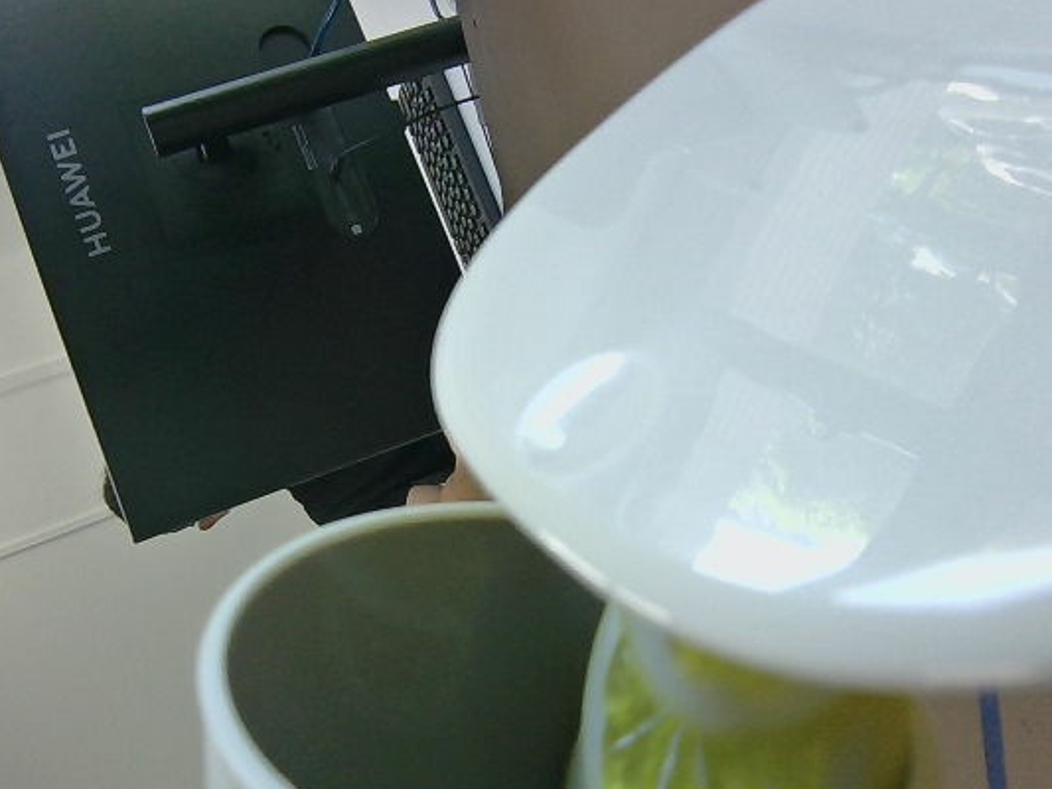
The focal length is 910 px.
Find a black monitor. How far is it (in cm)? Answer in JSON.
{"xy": [184, 229], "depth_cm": 71.8}
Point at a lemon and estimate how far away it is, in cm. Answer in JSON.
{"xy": [737, 772], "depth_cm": 11.0}
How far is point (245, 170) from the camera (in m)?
0.736
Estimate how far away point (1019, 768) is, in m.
0.388
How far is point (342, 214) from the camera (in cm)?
74.6
